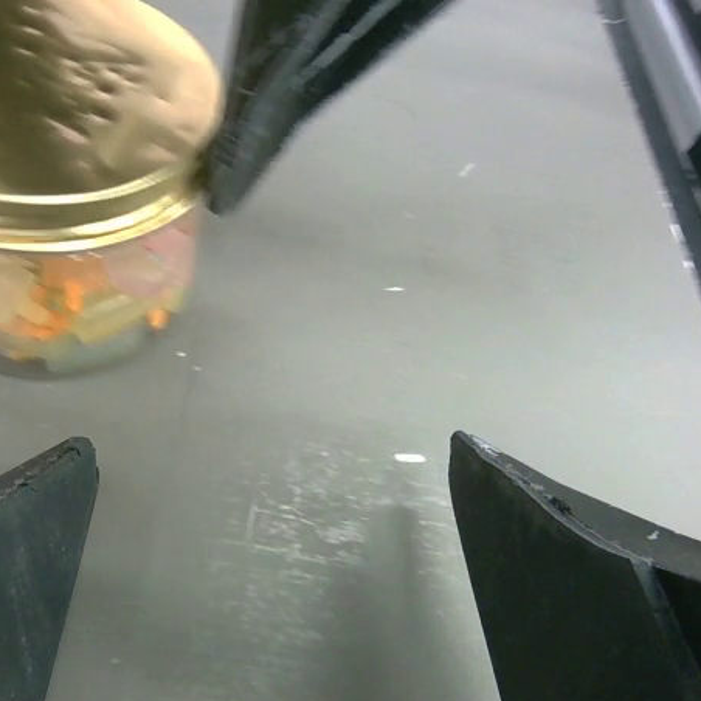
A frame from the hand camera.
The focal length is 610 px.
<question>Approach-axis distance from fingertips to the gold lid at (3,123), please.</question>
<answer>3.4 cm</answer>
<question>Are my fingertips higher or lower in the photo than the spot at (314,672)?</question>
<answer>Higher</answer>
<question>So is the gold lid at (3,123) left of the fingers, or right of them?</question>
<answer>Left</answer>
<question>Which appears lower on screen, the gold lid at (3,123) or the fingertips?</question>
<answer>The fingertips</answer>
